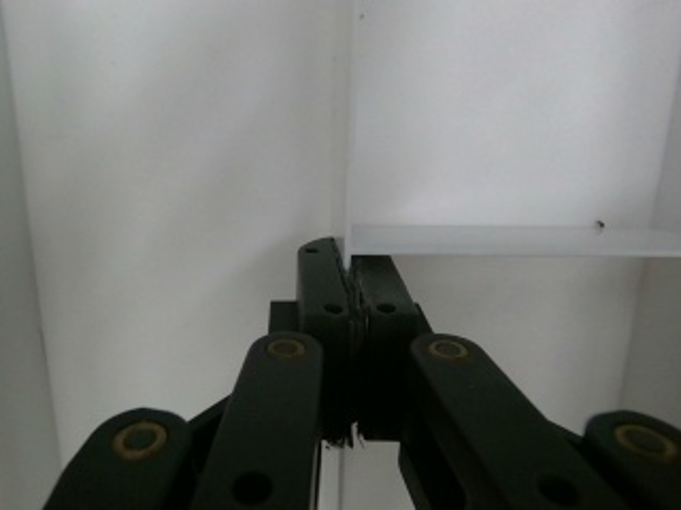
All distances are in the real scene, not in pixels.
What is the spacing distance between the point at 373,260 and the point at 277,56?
72 millimetres

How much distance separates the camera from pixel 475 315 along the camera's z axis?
0.167m

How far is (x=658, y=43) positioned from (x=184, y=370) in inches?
7.17

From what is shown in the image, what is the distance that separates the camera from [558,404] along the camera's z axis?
0.592 feet

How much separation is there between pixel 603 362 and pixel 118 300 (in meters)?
0.175

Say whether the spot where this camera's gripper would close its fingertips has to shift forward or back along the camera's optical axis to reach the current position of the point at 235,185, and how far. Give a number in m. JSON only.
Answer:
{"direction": "forward", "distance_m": 0.034}

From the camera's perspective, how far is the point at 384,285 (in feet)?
0.294

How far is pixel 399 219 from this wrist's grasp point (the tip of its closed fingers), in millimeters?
50

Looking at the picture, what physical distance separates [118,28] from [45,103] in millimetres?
33

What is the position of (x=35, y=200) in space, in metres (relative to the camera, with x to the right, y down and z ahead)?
(-0.101, -0.018, 0.143)

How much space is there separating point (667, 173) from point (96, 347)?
0.199 meters

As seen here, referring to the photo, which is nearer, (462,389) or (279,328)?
(462,389)

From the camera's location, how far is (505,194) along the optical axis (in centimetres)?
15.2

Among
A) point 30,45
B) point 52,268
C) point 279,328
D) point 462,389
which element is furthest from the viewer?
point 52,268

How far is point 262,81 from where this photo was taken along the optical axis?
13.7 centimetres

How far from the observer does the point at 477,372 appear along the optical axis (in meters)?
0.068

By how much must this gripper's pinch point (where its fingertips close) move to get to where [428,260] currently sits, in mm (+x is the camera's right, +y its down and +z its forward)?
(29, -5, 46)

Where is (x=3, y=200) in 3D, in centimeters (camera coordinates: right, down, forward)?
(-10.0, -1.6, 12.8)

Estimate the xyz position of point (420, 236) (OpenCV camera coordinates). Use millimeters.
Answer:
(22, -5, 134)

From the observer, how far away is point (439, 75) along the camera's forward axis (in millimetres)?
139

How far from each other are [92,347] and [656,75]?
0.203 m

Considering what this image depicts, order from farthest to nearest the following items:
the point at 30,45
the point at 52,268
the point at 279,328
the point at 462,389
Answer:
the point at 52,268, the point at 30,45, the point at 279,328, the point at 462,389

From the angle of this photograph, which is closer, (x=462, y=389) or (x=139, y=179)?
(x=462, y=389)

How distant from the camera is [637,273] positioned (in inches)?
6.52

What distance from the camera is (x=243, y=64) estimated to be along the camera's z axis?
135mm

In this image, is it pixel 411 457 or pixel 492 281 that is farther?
pixel 492 281

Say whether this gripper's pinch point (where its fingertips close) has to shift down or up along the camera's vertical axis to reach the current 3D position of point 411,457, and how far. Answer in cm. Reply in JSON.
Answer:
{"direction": "down", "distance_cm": 2.6}
